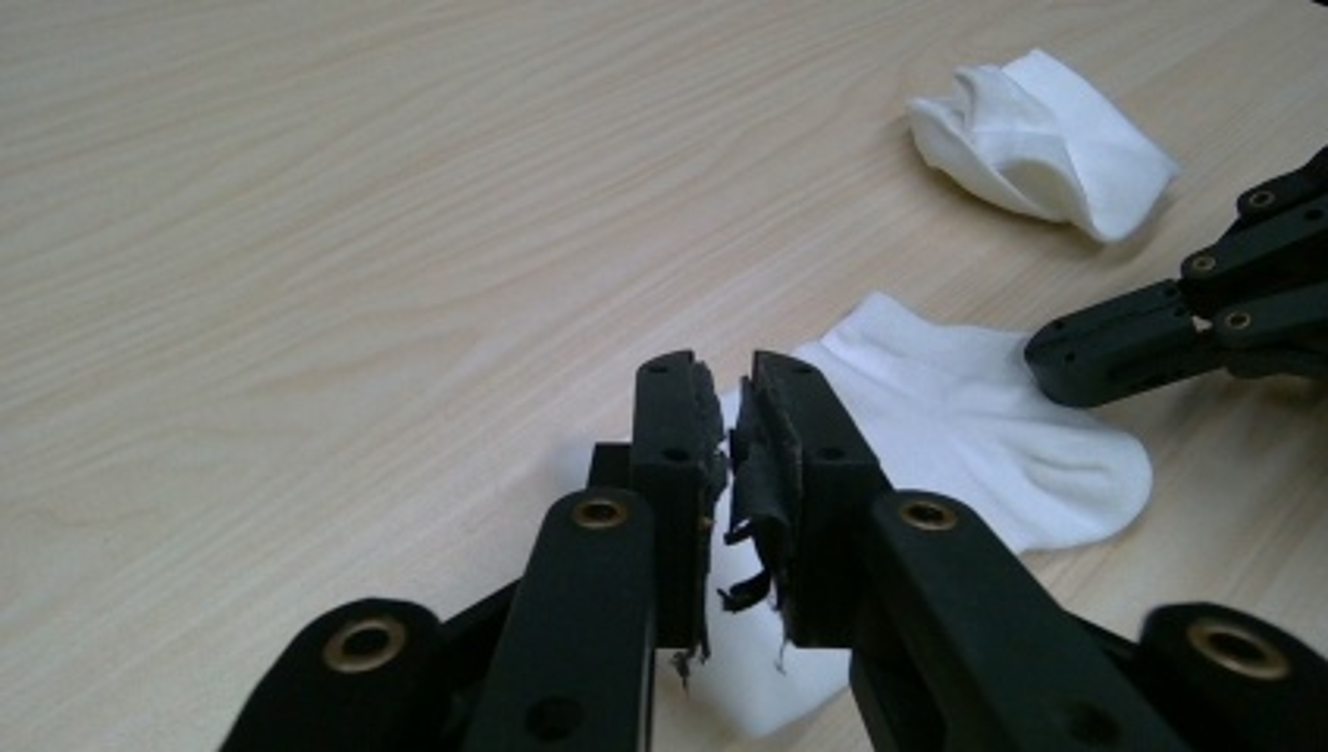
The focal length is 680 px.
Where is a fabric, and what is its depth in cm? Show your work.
Position in the image: (1032, 139)
Opposite edges: (955, 86), (1148, 215)
Span in pixels = √((1148 − 955)² + (215 − 86)²) = 232 px
Real span ≈ 8.7 cm
Distance = focal length × real span / span in pixels = 680 × 8.7 / 232 = 25.5 cm
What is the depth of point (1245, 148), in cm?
29.7
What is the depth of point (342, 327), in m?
0.212
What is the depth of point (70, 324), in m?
0.207
